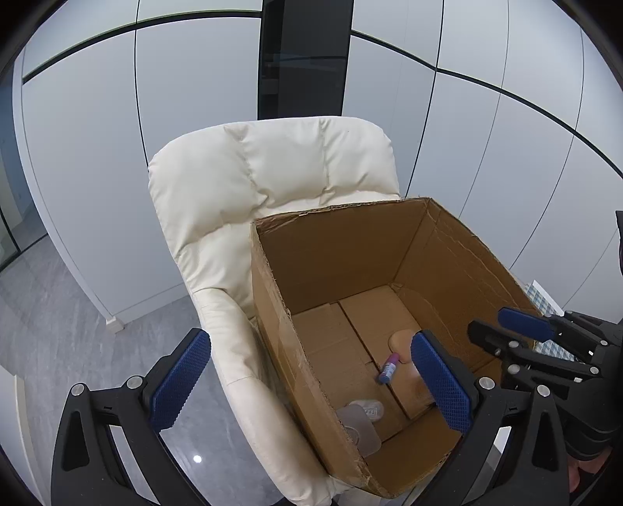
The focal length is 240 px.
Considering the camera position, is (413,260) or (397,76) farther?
(397,76)

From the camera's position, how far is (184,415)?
58.8cm

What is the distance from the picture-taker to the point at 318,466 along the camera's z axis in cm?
19.3

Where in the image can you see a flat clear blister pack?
(360, 422)

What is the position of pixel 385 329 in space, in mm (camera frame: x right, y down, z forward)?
(140, 123, 414)

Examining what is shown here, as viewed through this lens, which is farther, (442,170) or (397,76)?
(442,170)

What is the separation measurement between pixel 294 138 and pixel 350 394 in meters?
0.45

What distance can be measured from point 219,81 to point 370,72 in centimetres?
65.1

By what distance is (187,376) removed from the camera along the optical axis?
0.08 metres

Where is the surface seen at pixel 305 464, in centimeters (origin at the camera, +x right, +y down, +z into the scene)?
(-0.4, 20.7, 18.1)

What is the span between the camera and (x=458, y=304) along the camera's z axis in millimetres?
343

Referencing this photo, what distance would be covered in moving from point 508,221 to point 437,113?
0.77 meters

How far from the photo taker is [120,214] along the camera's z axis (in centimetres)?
56.4

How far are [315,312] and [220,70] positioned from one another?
2.295 feet

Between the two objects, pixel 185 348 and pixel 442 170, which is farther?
pixel 442 170

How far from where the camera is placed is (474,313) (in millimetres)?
312

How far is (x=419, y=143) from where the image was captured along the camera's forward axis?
4.262ft

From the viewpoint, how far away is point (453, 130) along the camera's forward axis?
1.07m
